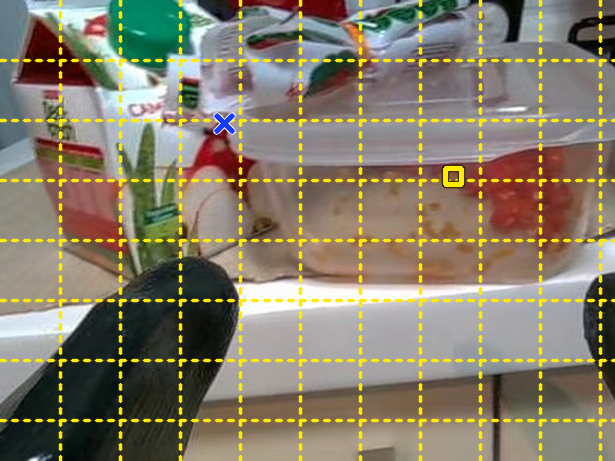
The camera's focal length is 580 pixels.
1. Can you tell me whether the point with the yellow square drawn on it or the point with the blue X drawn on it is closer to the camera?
point with the yellow square drawn on it
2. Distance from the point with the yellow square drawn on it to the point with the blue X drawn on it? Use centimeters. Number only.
8.9
